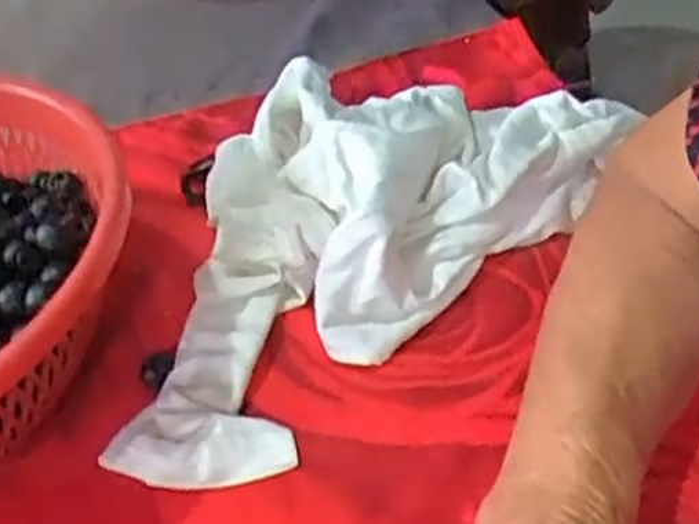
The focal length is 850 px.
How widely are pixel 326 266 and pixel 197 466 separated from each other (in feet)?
0.339

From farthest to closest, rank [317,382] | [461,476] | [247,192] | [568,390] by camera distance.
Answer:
[247,192]
[317,382]
[461,476]
[568,390]

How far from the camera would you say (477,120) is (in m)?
0.469

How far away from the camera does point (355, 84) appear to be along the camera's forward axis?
510 millimetres

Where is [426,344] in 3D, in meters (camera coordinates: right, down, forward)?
(0.035, 0.038, 0.388)

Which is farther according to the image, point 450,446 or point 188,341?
point 188,341

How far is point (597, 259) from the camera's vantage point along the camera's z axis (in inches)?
13.87

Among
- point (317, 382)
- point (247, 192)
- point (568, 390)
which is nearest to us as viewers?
point (568, 390)

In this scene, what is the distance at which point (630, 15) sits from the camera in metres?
1.422

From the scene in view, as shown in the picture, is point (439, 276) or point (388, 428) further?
point (439, 276)

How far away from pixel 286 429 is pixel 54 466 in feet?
0.346

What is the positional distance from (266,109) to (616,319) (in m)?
0.215

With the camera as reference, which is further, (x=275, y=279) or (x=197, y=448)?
(x=275, y=279)

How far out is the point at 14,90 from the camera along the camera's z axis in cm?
41.2

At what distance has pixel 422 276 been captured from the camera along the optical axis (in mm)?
399

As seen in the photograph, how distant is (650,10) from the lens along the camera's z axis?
4.762 feet

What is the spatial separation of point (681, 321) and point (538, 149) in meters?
0.129

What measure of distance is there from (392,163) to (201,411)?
0.142 metres

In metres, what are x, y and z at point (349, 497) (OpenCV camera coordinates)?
(0.000, 0.096, 0.345)

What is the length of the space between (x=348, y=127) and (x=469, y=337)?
0.114 metres

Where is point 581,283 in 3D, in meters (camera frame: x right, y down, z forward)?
(0.095, 0.009, 0.347)

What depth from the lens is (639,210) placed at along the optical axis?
35.3cm

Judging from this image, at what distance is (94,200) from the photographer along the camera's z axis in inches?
15.91
